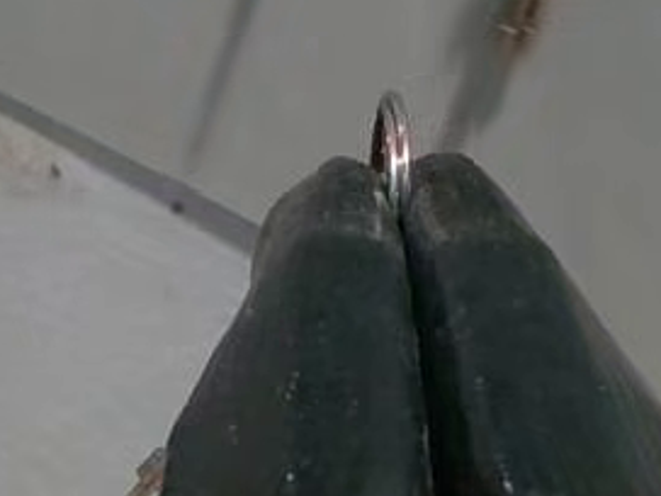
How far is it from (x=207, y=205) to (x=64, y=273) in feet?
0.234

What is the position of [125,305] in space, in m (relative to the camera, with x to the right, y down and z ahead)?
(-0.064, 0.017, 0.311)

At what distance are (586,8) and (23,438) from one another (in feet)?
0.834

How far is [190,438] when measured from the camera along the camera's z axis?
0.065m

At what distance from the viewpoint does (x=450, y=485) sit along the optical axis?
63mm

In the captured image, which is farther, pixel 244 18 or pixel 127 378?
pixel 127 378

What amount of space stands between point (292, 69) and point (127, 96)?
62mm

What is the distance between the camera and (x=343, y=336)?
67mm

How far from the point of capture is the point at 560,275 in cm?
7.5

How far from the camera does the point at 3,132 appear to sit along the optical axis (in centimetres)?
32.5

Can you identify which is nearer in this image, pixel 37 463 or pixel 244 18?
pixel 244 18

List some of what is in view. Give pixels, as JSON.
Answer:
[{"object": "key ring", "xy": [392, 142]}]

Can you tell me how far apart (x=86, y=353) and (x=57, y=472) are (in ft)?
0.170

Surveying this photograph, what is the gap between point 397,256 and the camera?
0.254ft

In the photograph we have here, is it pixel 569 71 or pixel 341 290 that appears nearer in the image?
pixel 341 290

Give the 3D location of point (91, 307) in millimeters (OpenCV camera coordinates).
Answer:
(-77, 19, 320)

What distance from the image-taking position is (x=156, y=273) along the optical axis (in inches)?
11.73

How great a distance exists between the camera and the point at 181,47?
268 mm
